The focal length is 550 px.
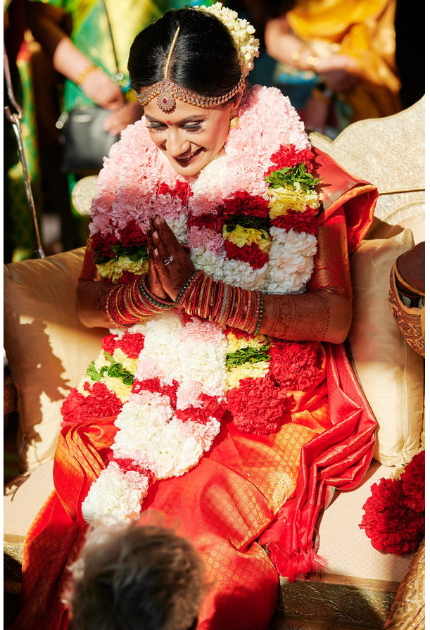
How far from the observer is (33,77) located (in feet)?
10.5

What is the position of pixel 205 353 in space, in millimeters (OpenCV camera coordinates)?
(-28, 117, 1688)

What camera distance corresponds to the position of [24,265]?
2.10 metres

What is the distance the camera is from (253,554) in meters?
1.53

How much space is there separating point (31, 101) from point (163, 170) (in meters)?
1.88

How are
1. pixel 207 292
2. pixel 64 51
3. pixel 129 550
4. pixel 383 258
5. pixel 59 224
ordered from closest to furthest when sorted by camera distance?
pixel 129 550
pixel 207 292
pixel 383 258
pixel 64 51
pixel 59 224

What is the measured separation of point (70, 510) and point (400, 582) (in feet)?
3.14

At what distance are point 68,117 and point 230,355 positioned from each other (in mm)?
2101

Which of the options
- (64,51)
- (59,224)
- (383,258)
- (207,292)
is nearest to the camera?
(207,292)

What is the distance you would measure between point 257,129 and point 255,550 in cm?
128

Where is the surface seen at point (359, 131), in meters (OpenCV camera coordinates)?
(0.59, -0.75, 2.23)

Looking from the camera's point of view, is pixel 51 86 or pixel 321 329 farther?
pixel 51 86

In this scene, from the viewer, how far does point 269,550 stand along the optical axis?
5.19 ft

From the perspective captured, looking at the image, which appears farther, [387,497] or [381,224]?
[381,224]

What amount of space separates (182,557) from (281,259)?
968mm

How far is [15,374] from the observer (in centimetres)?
202

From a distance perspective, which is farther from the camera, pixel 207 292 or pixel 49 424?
pixel 49 424

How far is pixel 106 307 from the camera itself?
1810 millimetres

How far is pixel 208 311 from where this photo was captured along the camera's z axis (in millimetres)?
1592

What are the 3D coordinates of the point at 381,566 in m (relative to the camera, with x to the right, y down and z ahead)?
(0.47, 0.71, 1.55)

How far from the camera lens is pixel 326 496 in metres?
1.71

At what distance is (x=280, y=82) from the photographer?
142 inches

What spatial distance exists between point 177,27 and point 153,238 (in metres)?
0.61
